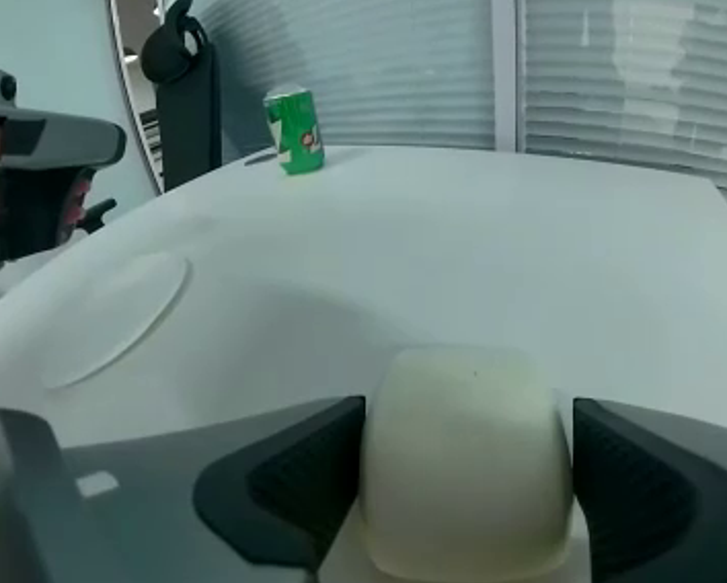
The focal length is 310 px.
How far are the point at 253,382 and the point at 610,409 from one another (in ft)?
0.50

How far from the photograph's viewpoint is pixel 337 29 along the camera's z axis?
47.3 cm

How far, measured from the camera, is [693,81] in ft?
0.57

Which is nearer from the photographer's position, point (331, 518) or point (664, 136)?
point (331, 518)

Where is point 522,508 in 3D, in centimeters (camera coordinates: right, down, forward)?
(3.4, 5.4, 6.2)

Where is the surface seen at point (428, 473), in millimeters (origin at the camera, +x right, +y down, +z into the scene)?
(13, 45, 71)

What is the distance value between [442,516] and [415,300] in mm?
119

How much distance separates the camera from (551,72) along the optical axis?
0.29 meters

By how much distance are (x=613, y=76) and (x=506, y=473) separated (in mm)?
451

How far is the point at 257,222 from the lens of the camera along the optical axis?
320 mm

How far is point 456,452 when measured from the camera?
0.233ft

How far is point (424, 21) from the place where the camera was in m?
0.37

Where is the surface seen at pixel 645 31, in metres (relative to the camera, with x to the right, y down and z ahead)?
(0.309, -0.312, 0.183)

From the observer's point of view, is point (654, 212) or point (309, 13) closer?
point (654, 212)

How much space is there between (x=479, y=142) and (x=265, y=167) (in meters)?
0.36

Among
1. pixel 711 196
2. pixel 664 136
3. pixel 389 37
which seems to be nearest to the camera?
pixel 711 196

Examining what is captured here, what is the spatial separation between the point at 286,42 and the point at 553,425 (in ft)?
2.57

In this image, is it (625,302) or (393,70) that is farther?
(393,70)

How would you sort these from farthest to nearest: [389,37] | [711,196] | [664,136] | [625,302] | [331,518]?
[389,37] > [664,136] > [711,196] > [625,302] > [331,518]

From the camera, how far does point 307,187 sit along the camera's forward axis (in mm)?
377

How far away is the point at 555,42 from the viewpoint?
0.875 feet

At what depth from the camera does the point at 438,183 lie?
0.30m

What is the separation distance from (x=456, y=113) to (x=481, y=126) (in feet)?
0.15
